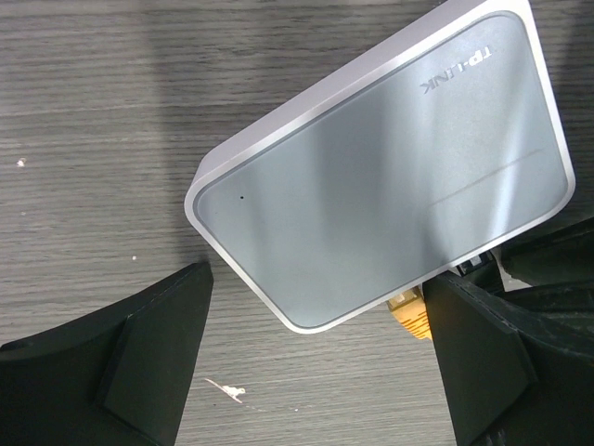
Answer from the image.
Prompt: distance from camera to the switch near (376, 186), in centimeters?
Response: 11.2 centimeters

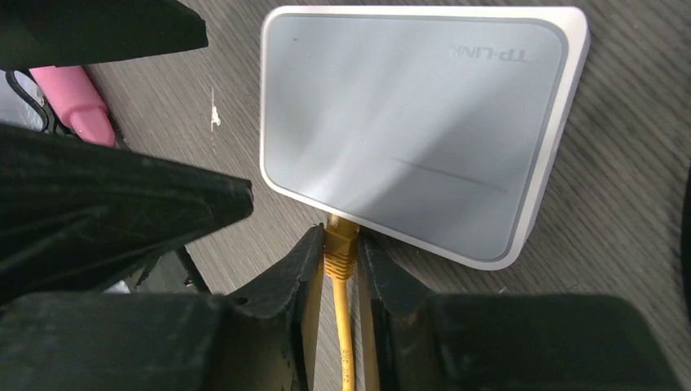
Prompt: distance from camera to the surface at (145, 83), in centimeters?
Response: 23.2 centimeters

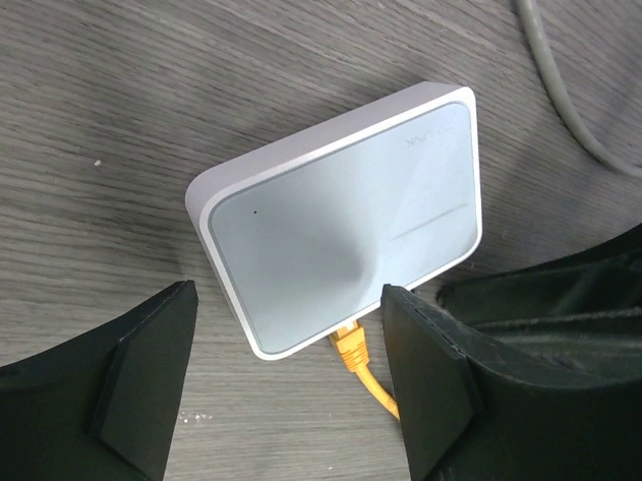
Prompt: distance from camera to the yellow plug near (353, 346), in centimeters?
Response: 18.2 centimeters

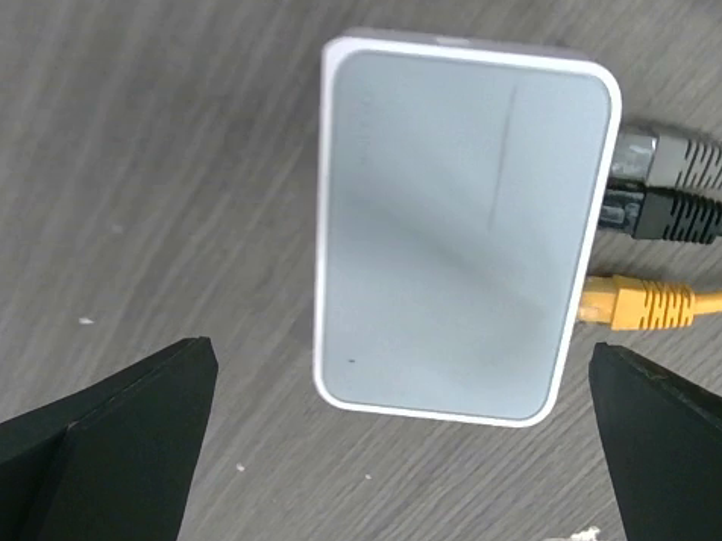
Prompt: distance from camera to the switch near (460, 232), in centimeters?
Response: 16.3 centimeters

